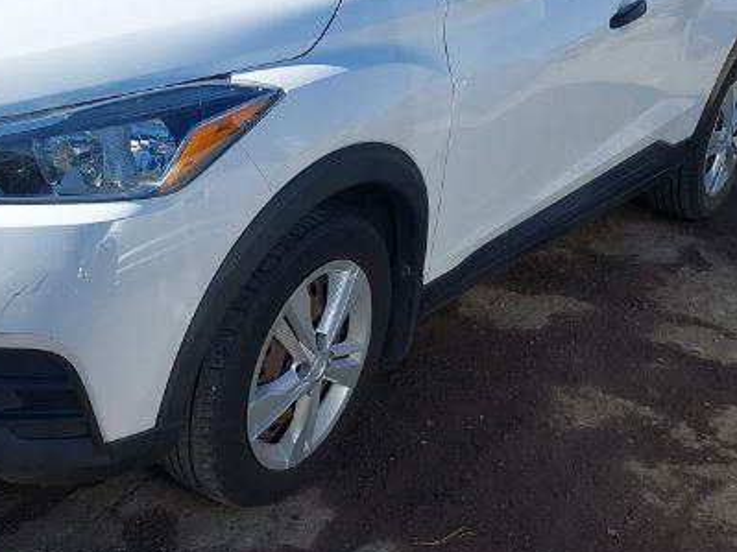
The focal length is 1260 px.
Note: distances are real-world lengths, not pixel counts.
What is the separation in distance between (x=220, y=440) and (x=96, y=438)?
380 mm

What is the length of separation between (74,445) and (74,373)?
0.17 m

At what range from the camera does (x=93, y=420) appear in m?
2.50

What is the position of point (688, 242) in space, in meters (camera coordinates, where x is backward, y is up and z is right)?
(-5.45, 0.15, 1.32)

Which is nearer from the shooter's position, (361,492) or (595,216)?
(361,492)

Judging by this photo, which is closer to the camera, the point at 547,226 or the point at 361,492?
the point at 361,492

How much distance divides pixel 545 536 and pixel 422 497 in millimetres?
322

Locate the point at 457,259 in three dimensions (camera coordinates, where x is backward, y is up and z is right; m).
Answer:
(-3.61, 0.05, 0.25)

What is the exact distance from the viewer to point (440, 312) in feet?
14.6

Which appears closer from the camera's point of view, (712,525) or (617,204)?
(712,525)

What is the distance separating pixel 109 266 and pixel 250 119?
47cm

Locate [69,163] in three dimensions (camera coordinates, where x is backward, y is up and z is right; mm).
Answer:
(-2421, 220, -588)

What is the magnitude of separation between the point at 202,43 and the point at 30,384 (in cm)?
80

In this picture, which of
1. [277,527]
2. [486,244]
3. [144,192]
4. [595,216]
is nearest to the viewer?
[144,192]

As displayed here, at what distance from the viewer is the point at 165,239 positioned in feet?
8.07

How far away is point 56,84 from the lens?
2445 millimetres

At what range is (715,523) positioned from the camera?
137 inches

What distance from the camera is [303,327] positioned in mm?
3027

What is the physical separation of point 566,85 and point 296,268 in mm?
1366

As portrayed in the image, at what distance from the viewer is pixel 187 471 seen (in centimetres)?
291

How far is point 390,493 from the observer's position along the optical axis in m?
3.38

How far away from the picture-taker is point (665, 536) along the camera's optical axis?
3.39m

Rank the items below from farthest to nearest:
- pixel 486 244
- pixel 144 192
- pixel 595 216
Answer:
1. pixel 595 216
2. pixel 486 244
3. pixel 144 192
